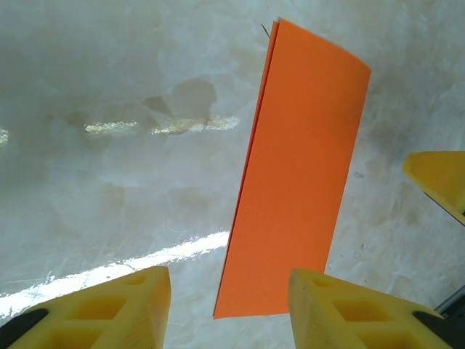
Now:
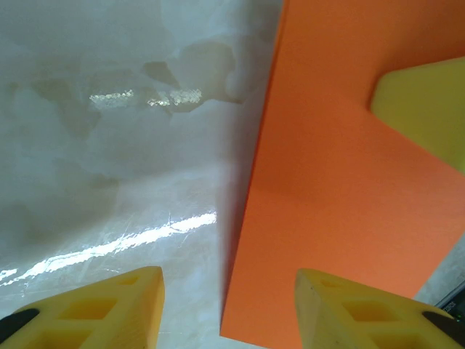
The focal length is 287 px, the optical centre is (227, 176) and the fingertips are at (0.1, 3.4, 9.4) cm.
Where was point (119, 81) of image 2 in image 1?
[126, 111]
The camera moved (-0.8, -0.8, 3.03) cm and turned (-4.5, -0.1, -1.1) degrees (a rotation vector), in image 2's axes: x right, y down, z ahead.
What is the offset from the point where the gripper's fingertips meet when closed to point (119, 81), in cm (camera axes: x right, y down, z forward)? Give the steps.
Same point in image 1: (126, 111)
Lens distortion: small
With the camera's turn undone = (126, 111) rotated by (4.5, 0.1, 1.1) degrees = (126, 85)
Shift in x = 126 - 119 = 7 px, too small to triangulate
Estimated depth ≈ 10.2 cm
Right of the camera = (x - centre x) * depth / focal length = (119 - 227) * 10.2 / 287 = -3.8 cm
Down from the camera = (y - centre y) * depth / focal length = (81 - 176) * 10.2 / 287 = -3.4 cm
Offset = (right, down, depth) - fingertips = (-3.8, -3.4, 10.2) - (0.1, 3.4, 9.4) = (-3.9, -6.8, 0.8) cm
Would closing now pinch that exact spot? no
